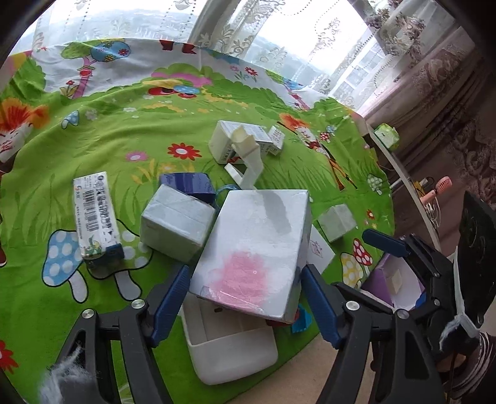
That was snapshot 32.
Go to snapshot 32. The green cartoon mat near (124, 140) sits 18.0 cm from the camera.
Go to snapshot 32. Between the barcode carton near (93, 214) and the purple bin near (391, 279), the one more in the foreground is the barcode carton.
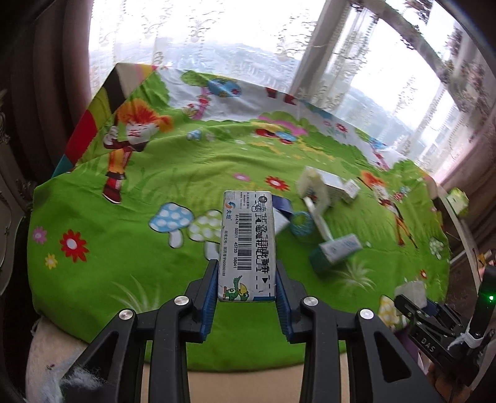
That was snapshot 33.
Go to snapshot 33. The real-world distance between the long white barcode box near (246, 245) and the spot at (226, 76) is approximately 55.5 cm.
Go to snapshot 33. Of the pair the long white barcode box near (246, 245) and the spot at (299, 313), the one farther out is the long white barcode box near (246, 245).
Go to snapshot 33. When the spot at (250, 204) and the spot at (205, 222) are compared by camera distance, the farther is the spot at (205, 222).
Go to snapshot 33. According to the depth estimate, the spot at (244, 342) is 14.8 cm from the camera.
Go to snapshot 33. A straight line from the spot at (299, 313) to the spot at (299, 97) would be 62.5 cm long.
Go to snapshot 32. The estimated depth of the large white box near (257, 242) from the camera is 11.7 cm.
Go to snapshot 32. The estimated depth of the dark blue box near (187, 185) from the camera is 16.0 cm.
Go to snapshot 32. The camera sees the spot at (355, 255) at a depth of 26.0 cm.
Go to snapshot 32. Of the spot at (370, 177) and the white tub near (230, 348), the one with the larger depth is the spot at (370, 177).
